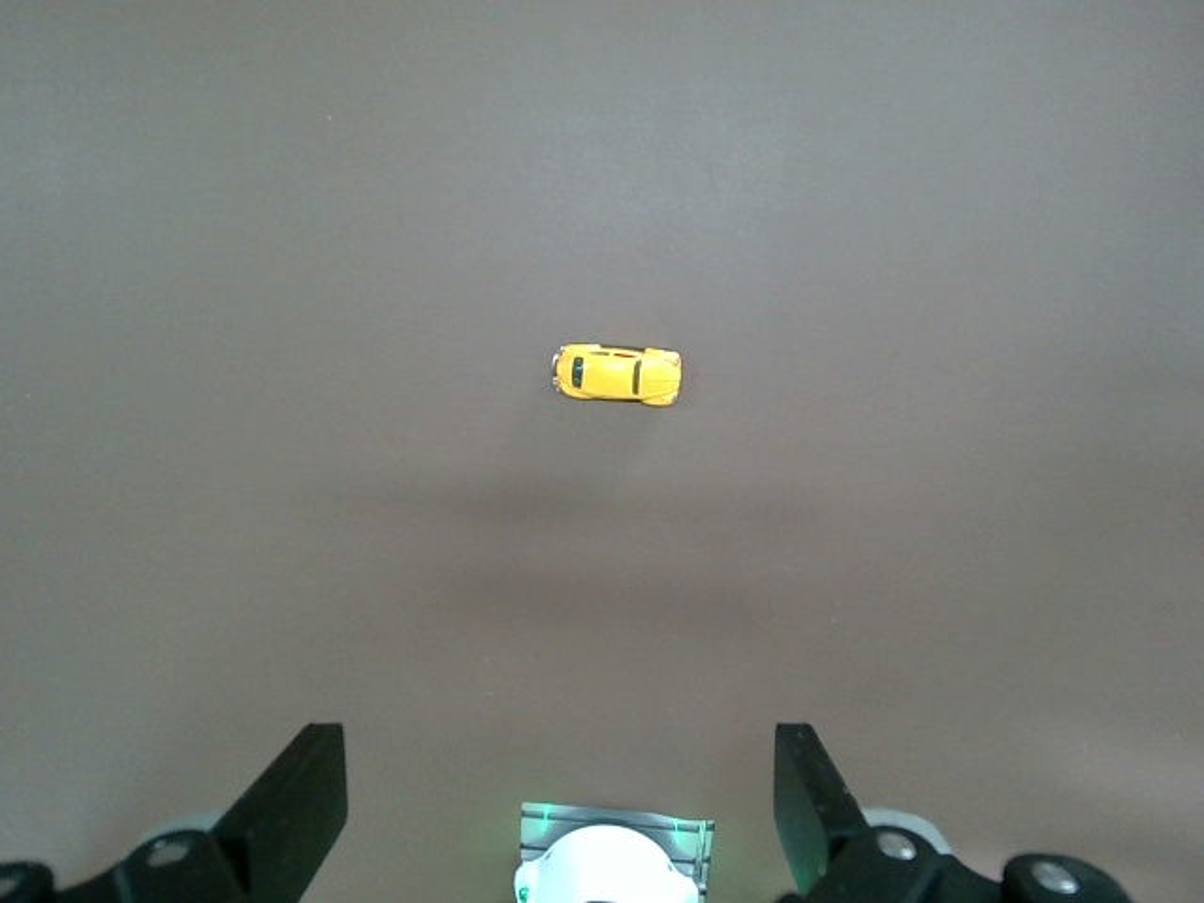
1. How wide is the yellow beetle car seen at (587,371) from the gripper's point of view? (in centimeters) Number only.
4.5
